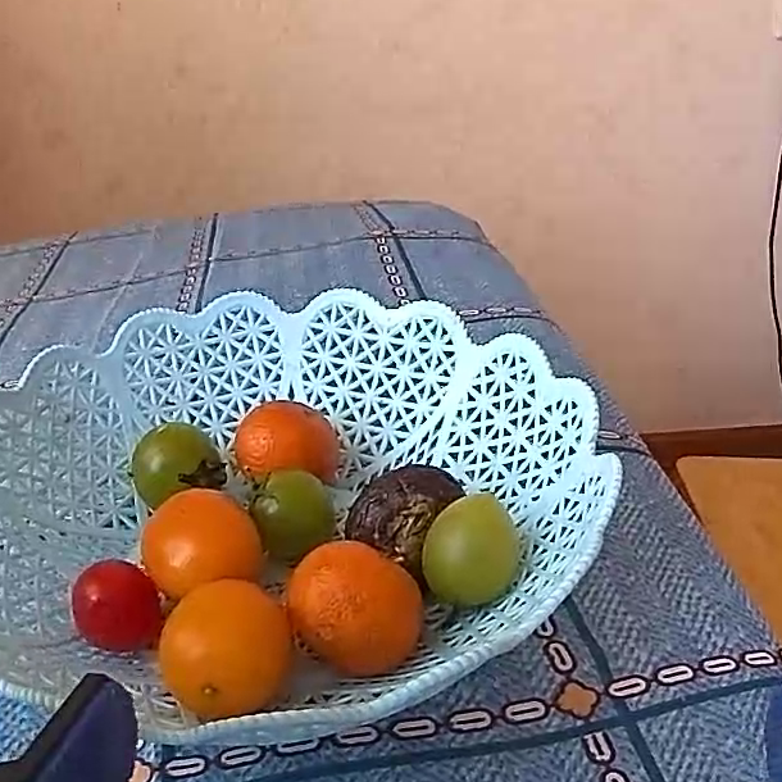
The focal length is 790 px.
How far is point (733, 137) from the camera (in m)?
1.252
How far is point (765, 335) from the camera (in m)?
1.485
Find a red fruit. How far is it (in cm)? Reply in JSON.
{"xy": [114, 603], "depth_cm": 21.6}
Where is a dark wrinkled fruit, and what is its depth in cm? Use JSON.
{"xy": [391, 515], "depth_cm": 23.5}
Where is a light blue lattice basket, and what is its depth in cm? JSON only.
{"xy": [36, 498], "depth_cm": 25.2}
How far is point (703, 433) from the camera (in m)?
1.591
